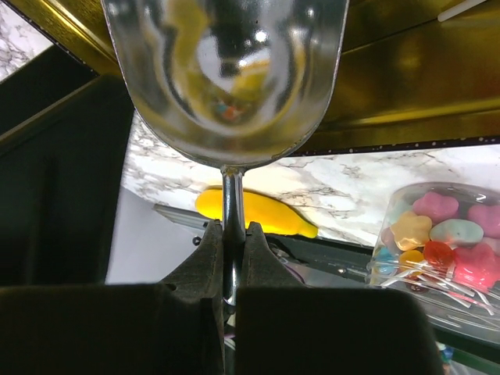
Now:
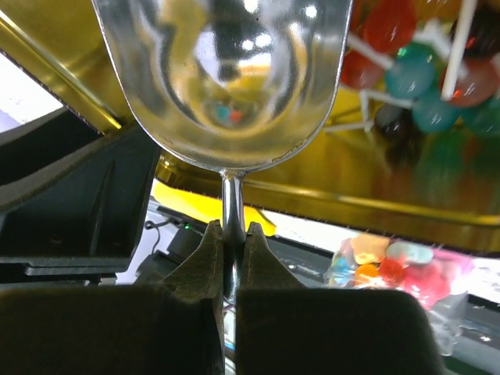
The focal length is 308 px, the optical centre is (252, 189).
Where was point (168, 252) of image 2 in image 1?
hidden
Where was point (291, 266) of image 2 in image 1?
[339, 270]
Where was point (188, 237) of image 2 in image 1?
hidden
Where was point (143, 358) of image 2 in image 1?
on the gripper
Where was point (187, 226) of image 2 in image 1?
hidden
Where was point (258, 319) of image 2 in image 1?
on the gripper
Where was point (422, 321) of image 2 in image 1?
on the gripper
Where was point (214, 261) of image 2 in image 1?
on the gripper
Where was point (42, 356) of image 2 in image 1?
on the gripper
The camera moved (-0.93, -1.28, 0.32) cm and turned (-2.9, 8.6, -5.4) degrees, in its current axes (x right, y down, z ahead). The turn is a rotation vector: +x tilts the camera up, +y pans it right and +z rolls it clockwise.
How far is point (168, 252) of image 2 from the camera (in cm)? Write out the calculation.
Same point in image 1: hidden, so can't triangulate
Depth by eye ≈ 54.1 cm
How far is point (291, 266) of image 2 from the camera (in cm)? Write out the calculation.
Same point in image 1: (339, 270)
Lens distortion: small
Without the rotation = (339, 270) rotated by (2.9, -8.6, 5.4) degrees = (283, 257)
Disparity in y = 257 - 266 = -9 px, too small to triangulate
Depth by eye ≈ 46.9 cm
